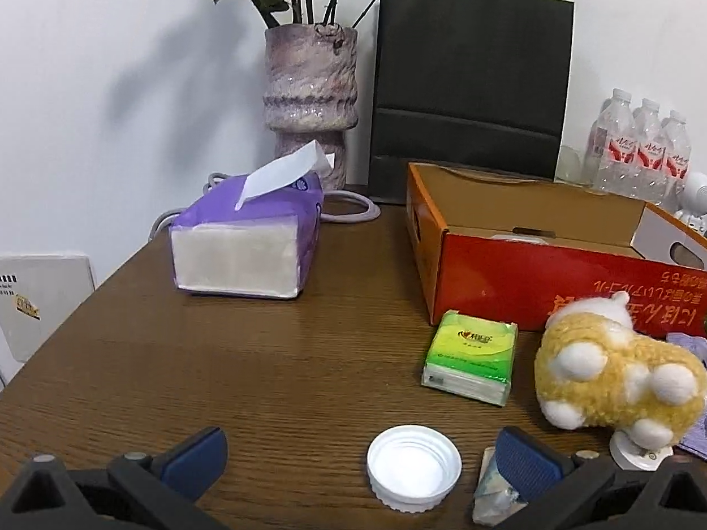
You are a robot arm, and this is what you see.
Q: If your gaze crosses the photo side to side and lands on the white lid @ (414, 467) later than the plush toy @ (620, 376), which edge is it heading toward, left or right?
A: left
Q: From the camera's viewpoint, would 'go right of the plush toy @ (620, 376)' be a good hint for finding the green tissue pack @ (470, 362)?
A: no
